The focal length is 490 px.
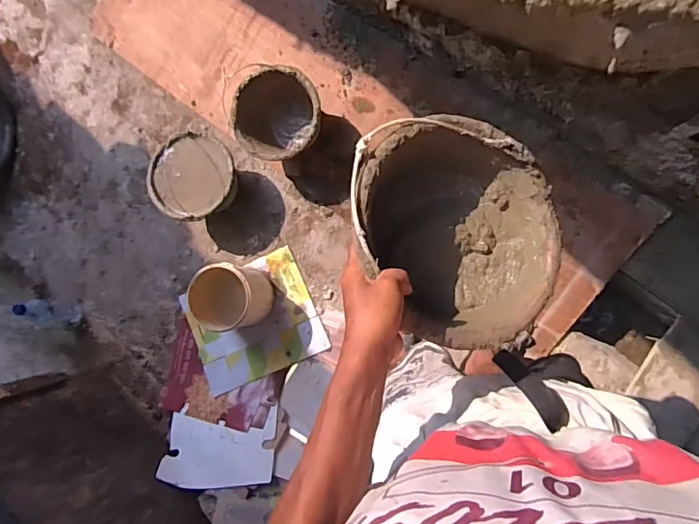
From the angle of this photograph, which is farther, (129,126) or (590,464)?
(129,126)

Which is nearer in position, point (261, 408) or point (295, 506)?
point (295, 506)

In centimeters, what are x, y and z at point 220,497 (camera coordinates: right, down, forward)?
(-33.6, 61.6, 128.0)

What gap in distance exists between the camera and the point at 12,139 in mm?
1606

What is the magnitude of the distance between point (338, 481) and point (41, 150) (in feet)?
5.316

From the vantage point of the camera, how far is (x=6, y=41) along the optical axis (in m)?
1.608

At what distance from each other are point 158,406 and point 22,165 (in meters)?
0.921

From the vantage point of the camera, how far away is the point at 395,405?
699 mm

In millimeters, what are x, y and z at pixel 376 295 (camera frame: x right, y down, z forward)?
(25, 31, 450)

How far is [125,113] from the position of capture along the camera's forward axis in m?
1.541

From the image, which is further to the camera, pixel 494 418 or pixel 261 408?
pixel 261 408

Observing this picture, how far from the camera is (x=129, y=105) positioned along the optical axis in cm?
154.6

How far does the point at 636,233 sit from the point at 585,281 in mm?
168

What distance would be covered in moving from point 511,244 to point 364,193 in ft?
0.718

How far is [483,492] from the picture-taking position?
295 mm

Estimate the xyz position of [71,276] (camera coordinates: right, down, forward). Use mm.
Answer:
(-904, 46, 1593)

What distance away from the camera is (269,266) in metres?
1.437

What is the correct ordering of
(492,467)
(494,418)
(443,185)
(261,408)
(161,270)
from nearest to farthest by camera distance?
(492,467)
(494,418)
(443,185)
(261,408)
(161,270)

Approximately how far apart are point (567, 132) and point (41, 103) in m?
1.566

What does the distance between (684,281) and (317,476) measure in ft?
3.946

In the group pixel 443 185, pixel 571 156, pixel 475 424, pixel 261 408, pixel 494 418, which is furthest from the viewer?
pixel 261 408

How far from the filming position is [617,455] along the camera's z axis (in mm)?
358

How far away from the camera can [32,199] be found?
1579 millimetres
